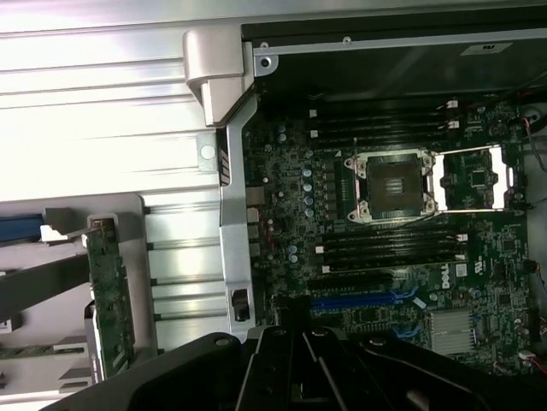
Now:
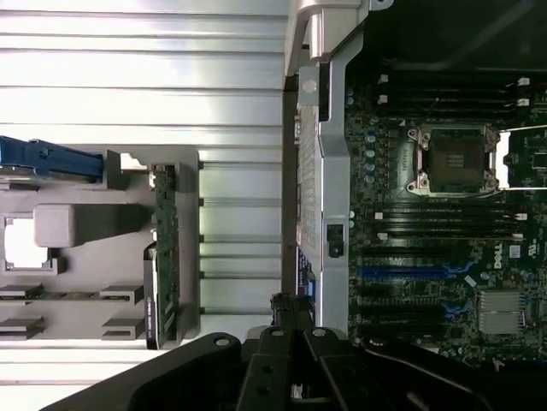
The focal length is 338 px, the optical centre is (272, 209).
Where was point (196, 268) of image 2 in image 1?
[149, 312]
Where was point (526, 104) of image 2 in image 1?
[457, 126]
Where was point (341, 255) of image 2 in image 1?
[247, 318]
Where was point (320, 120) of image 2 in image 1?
[222, 185]
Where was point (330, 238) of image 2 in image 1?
[235, 303]
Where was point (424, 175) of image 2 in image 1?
[363, 203]
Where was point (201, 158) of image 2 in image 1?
[146, 204]
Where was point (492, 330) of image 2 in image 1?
[445, 351]
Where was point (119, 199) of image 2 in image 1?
[67, 252]
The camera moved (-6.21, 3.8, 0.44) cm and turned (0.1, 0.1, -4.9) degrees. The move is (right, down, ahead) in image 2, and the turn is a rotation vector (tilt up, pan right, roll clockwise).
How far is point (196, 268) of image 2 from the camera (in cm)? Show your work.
Match in image 1: (149, 312)
Lens distortion: small
Without the rotation = (149, 312) rotated by (-0.1, -0.1, 4.9) degrees = (140, 302)
Parallax in x = 140 - 196 = -56 px
Pixels from centre = 140 - 272 = -132 px
Depth = (focal length · move right - pixels from centre · move ahead) / parallax = (338 · (-6.21) - (-132) · 0.44) / (-56) = (-2098.98 - (-58.08)) / (-56) = -2040.9 / (-56) = 36.4 cm
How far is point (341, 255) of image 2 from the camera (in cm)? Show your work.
Match in image 1: (247, 318)
Lens distortion: small
Without the rotation = (247, 318) rotated by (-0.1, -0.1, 4.9) degrees = (237, 316)
Parallax in x = 237 - 341 = -104 px
Pixels from centre = 237 - 272 = -35 px
Depth = (focal length · move right - pixels from centre · move ahead) / parallax = (338 · (-6.21) - (-35) · 0.44) / (-104) = (-2098.98 - (-15.4)) / (-104) = -2083.58 / (-104) = 20.0 cm
